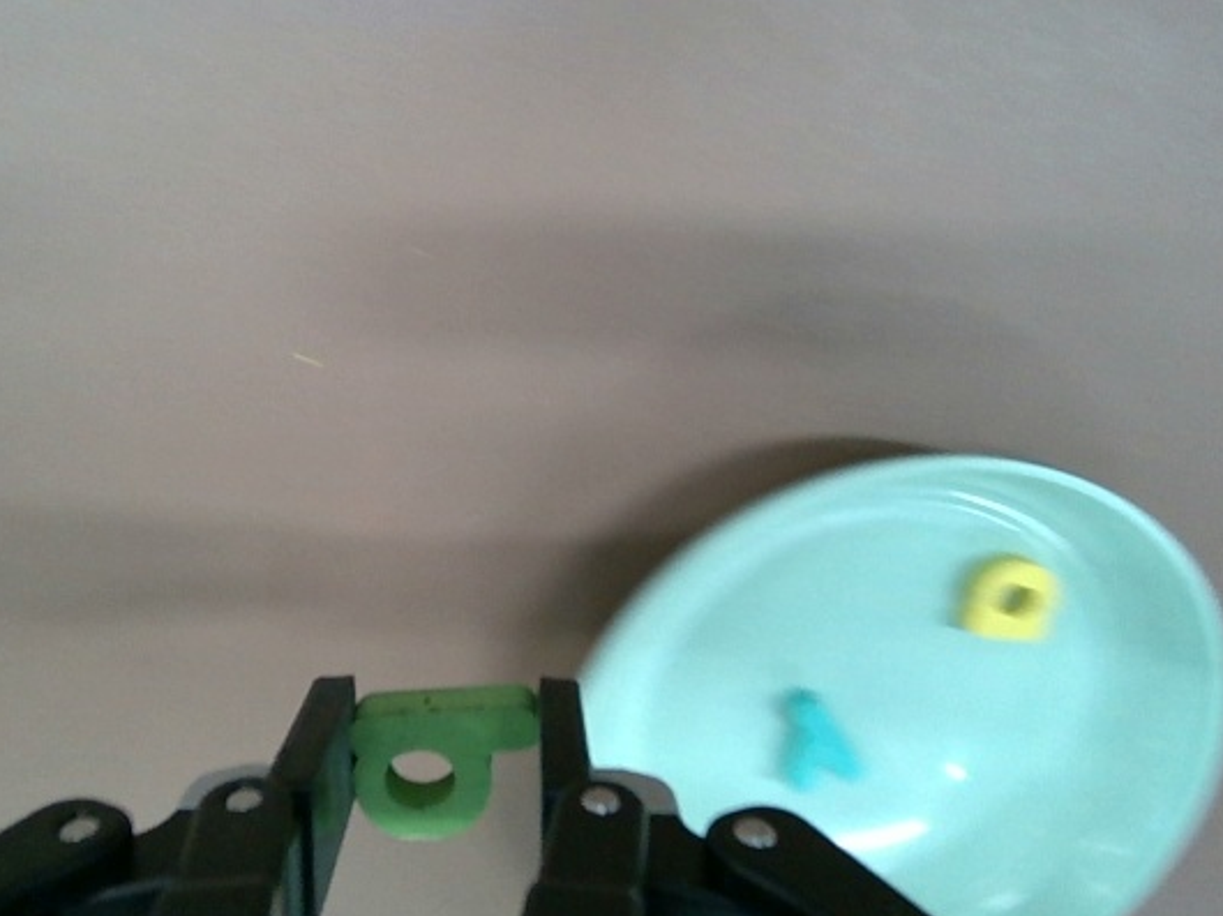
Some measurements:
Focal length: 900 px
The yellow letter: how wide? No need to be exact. 26 millimetres
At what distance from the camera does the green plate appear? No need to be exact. 272 millimetres
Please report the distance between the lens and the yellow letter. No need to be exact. 262 millimetres
